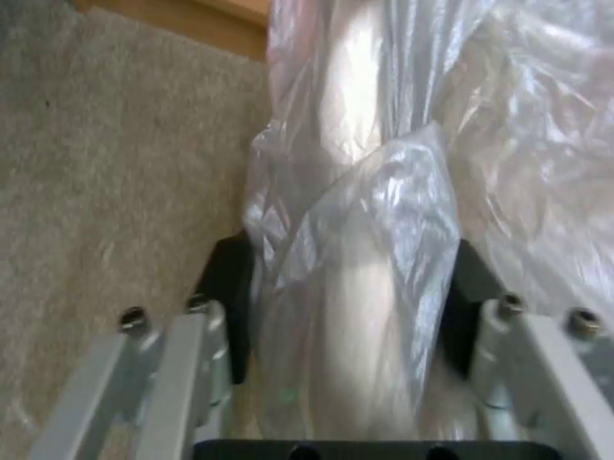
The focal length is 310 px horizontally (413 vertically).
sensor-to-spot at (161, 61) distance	39cm
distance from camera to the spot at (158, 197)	34cm
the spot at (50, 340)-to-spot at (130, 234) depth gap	4cm
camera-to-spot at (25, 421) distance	26cm
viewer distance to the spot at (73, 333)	29cm
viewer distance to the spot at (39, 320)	28cm
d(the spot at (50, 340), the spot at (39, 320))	2cm
